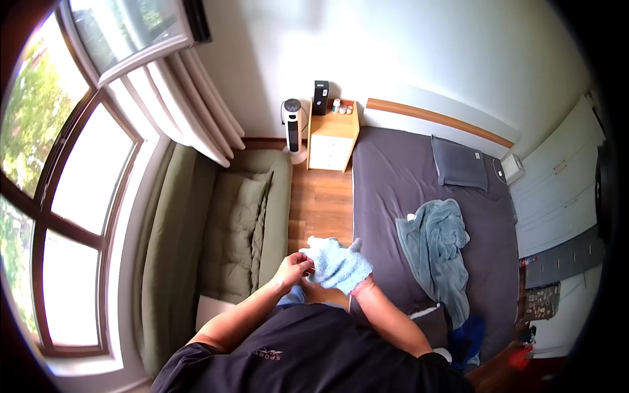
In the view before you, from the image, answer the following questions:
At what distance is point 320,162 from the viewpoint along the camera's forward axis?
161.0 cm

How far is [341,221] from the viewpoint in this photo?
5.129 ft

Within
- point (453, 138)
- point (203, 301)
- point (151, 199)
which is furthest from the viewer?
point (453, 138)

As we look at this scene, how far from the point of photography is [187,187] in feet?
3.657

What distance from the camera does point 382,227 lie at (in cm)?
113.4

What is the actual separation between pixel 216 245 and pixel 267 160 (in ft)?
2.499

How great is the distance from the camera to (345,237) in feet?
4.878

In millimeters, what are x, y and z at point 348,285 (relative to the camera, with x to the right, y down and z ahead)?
(111, 235, 461)

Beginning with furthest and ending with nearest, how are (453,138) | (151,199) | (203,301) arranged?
(453,138) > (203,301) > (151,199)

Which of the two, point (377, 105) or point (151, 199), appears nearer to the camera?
point (151, 199)

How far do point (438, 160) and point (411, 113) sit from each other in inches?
16.78

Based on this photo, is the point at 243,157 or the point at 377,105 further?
the point at 243,157

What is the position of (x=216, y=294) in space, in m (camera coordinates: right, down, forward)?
(-0.622, 0.722, 1.194)

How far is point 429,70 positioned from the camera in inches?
67.94

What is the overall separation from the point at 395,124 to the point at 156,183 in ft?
5.358

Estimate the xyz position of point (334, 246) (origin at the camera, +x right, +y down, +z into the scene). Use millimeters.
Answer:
(73, 135, 486)

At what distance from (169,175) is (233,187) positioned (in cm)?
53.3

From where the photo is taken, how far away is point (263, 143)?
168.4 centimetres

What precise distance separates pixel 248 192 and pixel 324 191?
621 mm

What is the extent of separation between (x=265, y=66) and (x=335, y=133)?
2.245 feet

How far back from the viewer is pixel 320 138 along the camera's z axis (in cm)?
136.5

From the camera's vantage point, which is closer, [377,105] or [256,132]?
[377,105]

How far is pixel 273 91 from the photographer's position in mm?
1304
